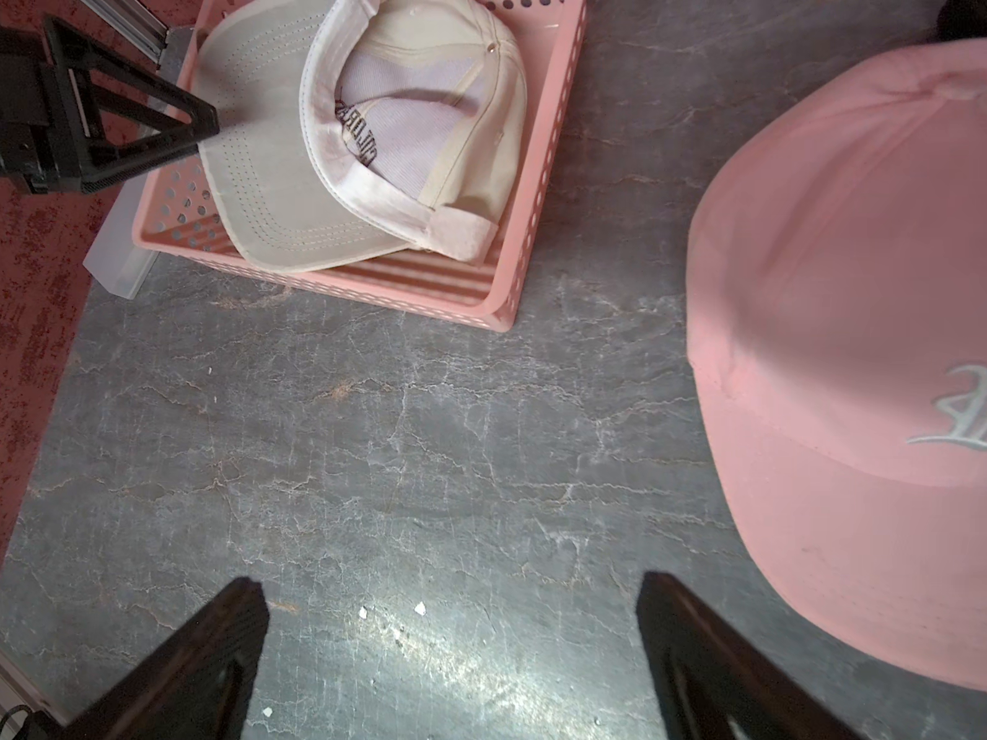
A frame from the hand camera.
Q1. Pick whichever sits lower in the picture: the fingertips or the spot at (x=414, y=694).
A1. The spot at (x=414, y=694)

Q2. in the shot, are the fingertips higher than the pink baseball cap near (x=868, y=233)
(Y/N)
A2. N

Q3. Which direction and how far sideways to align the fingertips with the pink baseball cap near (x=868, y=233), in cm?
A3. Right 16.3 cm

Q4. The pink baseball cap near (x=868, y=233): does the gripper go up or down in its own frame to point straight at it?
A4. Up

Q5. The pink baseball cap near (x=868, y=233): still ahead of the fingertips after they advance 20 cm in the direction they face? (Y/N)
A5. N

